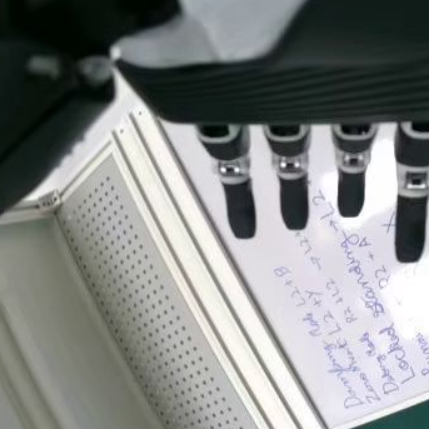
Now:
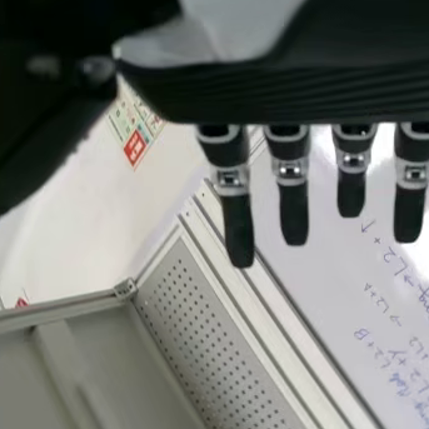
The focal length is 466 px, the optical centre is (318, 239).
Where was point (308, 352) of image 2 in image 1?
[226, 282]
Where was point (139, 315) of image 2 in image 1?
[61, 229]
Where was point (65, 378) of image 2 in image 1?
out of view
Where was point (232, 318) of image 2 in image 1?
[154, 240]
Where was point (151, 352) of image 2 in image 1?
[70, 267]
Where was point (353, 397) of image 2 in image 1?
[265, 331]
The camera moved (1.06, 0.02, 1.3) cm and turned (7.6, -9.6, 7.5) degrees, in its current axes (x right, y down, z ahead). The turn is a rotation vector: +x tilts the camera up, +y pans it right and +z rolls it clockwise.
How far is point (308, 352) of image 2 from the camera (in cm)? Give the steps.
Match in image 1: (226, 282)
Lens distortion: small
With the camera's turn undone = (226, 282) rotated by (-7.6, 9.6, -7.5) degrees = (314, 351)
Parallax in x = 314 - 308 = 6 px, too small to triangulate
Estimated depth: about 85.1 cm
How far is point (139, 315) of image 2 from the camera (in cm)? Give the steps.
Match in image 1: (61, 229)
Lens distortion: too large to triangulate
Estimated depth: about 109.3 cm
